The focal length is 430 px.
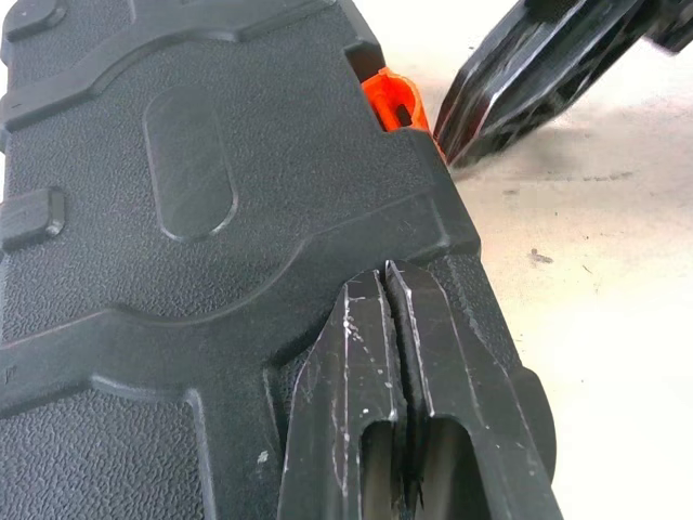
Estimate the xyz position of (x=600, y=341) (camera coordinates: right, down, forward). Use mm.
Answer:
(71, 23, 119)

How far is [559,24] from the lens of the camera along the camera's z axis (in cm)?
11.3

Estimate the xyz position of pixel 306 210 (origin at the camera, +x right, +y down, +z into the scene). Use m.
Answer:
(-0.010, -0.012, 0.104)

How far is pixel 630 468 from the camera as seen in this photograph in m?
0.104

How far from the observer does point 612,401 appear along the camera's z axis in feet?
0.366

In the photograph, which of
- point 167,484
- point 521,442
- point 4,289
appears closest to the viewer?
point 521,442

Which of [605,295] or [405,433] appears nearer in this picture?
[405,433]

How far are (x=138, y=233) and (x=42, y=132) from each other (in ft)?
0.178

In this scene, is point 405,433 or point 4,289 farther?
point 4,289

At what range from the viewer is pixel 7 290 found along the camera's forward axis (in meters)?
0.106

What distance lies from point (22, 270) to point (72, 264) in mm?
14

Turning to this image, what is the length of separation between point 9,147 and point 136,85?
0.043 m

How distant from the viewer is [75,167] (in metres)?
0.120

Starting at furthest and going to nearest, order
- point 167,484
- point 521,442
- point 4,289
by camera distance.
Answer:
point 4,289, point 167,484, point 521,442

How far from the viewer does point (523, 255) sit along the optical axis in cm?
13.7

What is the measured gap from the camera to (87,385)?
0.298ft

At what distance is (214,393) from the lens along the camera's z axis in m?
0.086

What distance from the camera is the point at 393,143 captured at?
108 mm

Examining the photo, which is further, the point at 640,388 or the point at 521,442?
the point at 640,388

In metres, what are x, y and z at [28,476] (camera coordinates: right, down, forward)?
(-0.065, 0.044, 0.086)

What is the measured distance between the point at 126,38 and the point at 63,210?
2.49 inches

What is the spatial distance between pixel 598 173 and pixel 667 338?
5.7 cm

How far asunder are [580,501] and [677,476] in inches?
0.96
